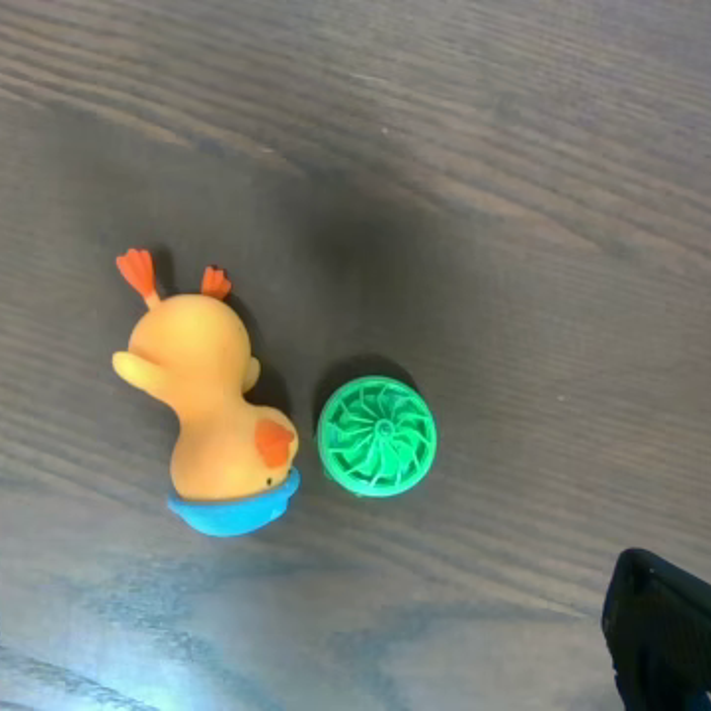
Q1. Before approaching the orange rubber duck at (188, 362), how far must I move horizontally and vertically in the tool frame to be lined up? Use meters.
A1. left: 0.040 m, down: 0.043 m

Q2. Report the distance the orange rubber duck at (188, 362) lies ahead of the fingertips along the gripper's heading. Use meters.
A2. 0.158 m

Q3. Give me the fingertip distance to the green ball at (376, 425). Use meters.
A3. 0.178 m

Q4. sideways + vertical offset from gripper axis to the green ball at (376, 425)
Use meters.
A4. right: 0.036 m, down: 0.072 m

